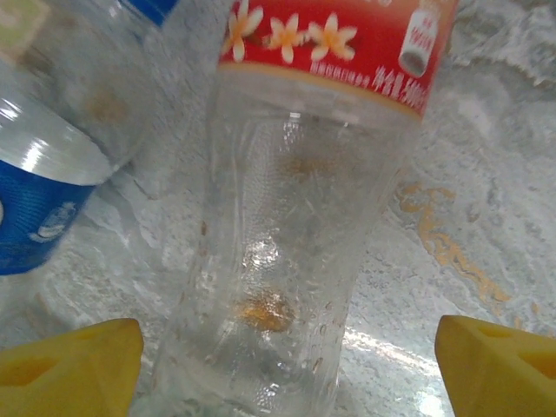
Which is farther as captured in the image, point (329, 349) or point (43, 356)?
point (329, 349)

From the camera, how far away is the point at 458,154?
5.19 inches

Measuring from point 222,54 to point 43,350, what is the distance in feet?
0.264

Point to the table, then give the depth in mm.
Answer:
(486, 174), 132 mm

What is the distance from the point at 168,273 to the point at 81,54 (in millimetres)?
100

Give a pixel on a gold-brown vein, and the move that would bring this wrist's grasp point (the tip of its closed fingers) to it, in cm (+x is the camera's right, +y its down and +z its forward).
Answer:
(452, 248), offset (6.8, -1.9, 4.5)

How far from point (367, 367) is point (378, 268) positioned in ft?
0.150

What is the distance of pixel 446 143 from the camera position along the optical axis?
132 millimetres

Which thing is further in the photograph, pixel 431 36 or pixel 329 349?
pixel 329 349

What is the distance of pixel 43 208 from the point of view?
0.108m

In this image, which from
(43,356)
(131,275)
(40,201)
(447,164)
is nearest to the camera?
(43,356)

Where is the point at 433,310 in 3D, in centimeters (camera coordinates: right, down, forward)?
(6.4, 4.3, 14.2)

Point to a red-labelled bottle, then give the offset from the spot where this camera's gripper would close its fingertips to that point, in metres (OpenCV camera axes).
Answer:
(287, 235), offset (0.001, -0.024, 0.046)

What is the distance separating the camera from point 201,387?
0.521ft

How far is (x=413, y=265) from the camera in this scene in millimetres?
140

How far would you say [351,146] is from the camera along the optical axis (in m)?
0.085

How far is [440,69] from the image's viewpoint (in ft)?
0.419

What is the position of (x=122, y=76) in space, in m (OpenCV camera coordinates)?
(-0.067, -0.055, 0.141)

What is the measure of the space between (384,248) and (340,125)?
7.5cm

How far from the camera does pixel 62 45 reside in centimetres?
14.1
